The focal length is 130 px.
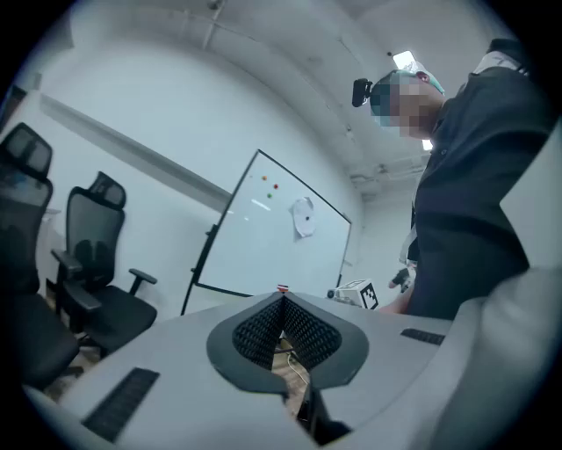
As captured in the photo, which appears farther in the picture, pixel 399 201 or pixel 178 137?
pixel 399 201

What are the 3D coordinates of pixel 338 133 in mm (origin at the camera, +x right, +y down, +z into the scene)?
(890, -1435, 1722)

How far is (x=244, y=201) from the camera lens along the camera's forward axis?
764 mm

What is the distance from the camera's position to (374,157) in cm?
192.6

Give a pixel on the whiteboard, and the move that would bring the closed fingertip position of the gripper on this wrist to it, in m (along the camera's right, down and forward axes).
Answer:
(264, 250), offset (-0.115, 0.113, 0.748)

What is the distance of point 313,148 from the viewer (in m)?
1.84

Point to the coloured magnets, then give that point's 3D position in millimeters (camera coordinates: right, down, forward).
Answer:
[276,185], at (-34, -277, 901)

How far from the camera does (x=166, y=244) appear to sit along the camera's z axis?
2.805 ft

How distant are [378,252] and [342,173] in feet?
5.48

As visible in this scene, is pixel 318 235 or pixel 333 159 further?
pixel 333 159

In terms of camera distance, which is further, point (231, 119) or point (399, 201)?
point (399, 201)

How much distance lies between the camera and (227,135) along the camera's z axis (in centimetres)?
105.0

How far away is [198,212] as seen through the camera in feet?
3.31

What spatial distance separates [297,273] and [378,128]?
2.29 metres

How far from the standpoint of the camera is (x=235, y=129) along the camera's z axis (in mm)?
1091

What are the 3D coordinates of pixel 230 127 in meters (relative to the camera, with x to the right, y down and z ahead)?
(-0.482, -0.942, 1.053)

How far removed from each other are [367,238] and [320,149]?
1.92 metres

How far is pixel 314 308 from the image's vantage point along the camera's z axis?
7.8 centimetres

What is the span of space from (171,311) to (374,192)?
3.80 meters
